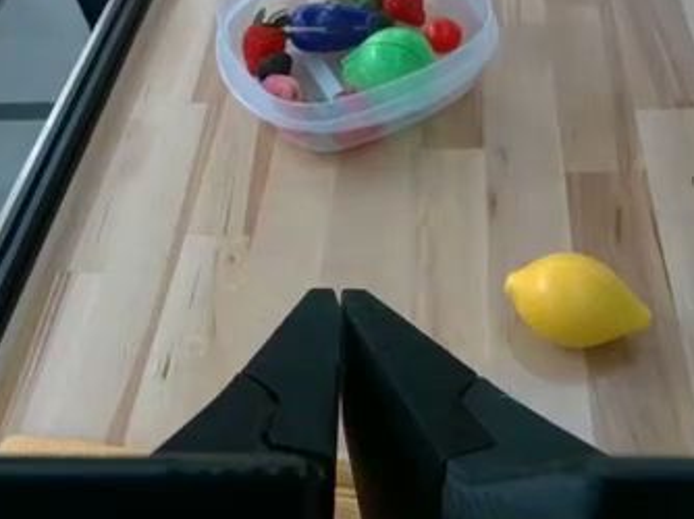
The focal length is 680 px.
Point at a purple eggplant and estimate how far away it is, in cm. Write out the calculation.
Position in the image: (331, 25)
Opposite edges: (289, 26), (383, 26)
Size in pixels = 383 - 289 = 94 px
Real size: about 6.6 cm
Distance = focal length * real size / size in pixels = 680 * 6.6 / 94 = 47.7 cm
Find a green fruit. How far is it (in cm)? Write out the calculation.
Position in the image: (395, 52)
Opposite edges: (343, 73), (426, 39)
Size in pixels = sqrt((426 - 343)^2 + (73 - 39)^2) = 90 px
Real size: about 5.6 cm
Distance = focal length * real size / size in pixels = 680 * 5.6 / 90 = 42.3 cm
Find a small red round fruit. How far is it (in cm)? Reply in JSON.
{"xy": [441, 28], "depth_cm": 44.6}
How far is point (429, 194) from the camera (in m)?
0.401
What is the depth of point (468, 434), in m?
0.061
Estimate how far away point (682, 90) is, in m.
0.413
